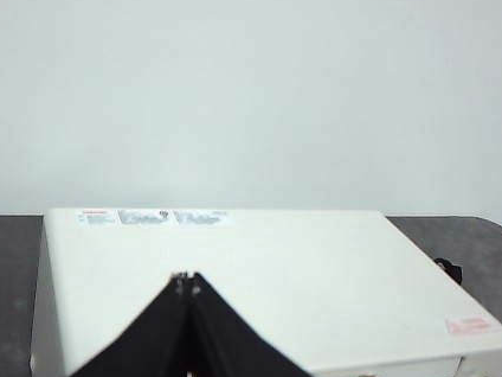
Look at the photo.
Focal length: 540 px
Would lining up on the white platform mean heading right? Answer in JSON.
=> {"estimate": true}
